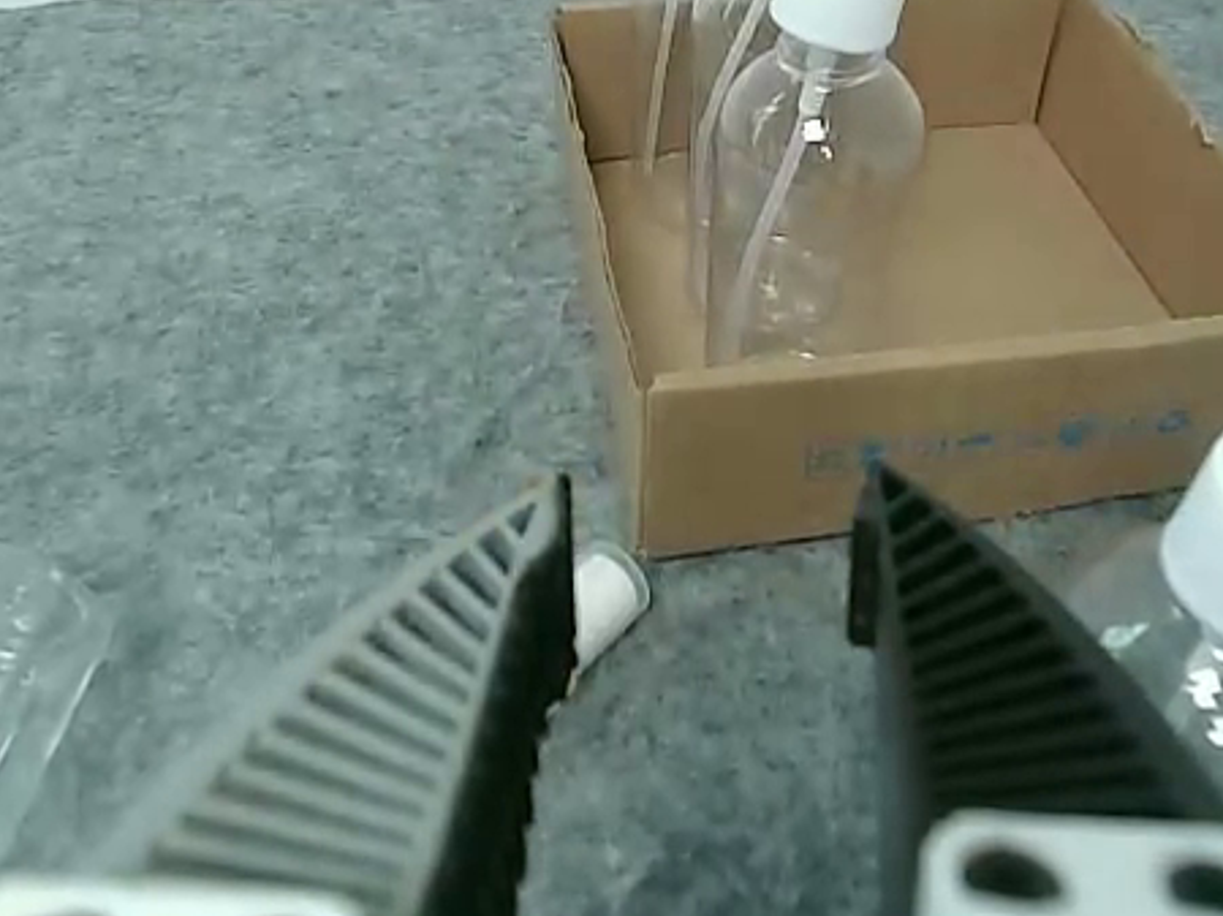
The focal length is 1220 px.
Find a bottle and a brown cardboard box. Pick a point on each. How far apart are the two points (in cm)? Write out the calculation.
Bottle: pixel (816, 134), depth ≈ 23.7 cm
Brown cardboard box: pixel (1102, 284), depth ≈ 34.3 cm
Offset across the image ≈ 9.3 cm
Depth offset = 34.3 − 23.7 = 10.6 cm
Distance = √(offset across the image² + depth offset²) = √(9.3² + 10.6²) = 14.1 cm
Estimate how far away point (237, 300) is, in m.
0.334
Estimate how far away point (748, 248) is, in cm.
25.9
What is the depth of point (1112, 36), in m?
0.353
